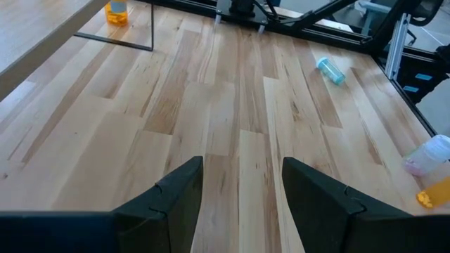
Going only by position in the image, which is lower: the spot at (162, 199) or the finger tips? The spot at (162, 199).
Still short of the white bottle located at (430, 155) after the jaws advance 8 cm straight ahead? Yes.
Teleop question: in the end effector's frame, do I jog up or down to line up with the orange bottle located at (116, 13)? Up.
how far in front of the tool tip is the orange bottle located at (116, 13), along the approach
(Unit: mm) Approx. 373 mm.
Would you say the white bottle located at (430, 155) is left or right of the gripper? Right.
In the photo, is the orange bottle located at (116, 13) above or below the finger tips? Above.
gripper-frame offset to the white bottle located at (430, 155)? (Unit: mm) Right: 270 mm, down: 86 mm, forward: 183 mm.
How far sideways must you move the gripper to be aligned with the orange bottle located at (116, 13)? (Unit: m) Left: 0.218 m.
